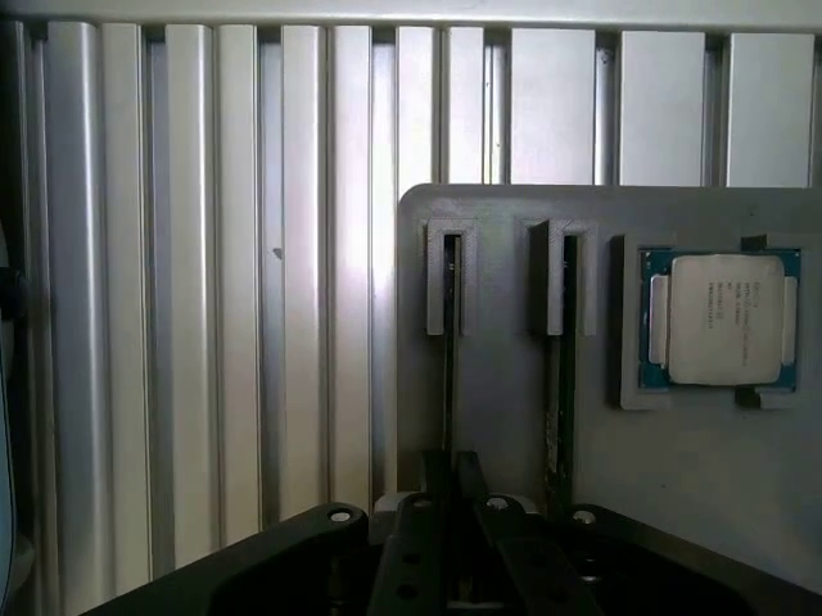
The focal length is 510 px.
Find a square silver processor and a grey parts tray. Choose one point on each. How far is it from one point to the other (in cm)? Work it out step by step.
Square silver processor: pixel (723, 311), depth: about 16.2 cm
Grey parts tray: pixel (714, 467), depth: about 17.8 cm
Gap across the image: about 5.6 cm
Depth gap = 17.8 - 16.2 = 1.6 cm
Straight-line distance = sqrt(gap across the image^2 + depth gap^2) = sqrt(5.6^2 + 1.6^2) = 5.8 cm
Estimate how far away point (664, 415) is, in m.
0.177
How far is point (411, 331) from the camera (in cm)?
17.6
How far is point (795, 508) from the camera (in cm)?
18.0
